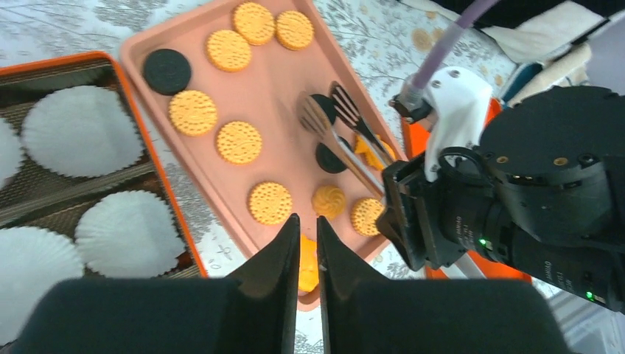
### Can you tell how far the pink tray @ (254, 94) is from the camera in centimeters? No need to be exact.
~36 centimeters.

### Edge to edge, how wide is the golden cookie @ (191, 105) in centimeters? No need to be exact.
~5 centimeters.

### How far is the black cookie @ (166, 66) from where the picture was taken in centimeters? No need to be exact.
~32 centimeters.

